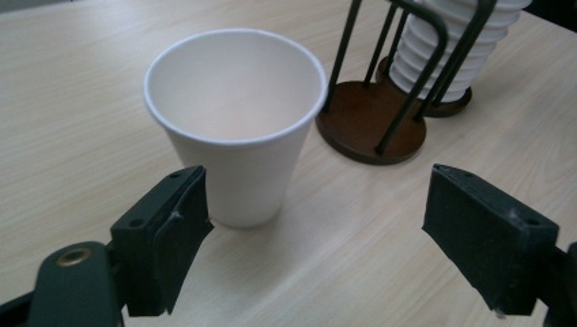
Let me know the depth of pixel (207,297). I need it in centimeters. 18.3 cm
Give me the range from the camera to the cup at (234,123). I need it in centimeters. 19.6 cm
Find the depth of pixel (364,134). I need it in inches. 10.5 in
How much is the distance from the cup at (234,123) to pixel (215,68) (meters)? 0.036 m
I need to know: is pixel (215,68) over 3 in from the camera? Yes
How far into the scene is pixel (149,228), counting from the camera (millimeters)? 63 mm
